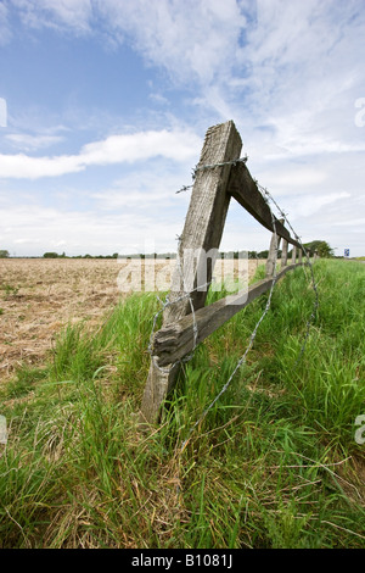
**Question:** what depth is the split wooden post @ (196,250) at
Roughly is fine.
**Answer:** Roughly 1128 millimetres.

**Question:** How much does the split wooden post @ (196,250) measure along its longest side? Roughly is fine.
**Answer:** Roughly 1150 millimetres.

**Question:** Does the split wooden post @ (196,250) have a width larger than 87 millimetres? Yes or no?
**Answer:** Yes.

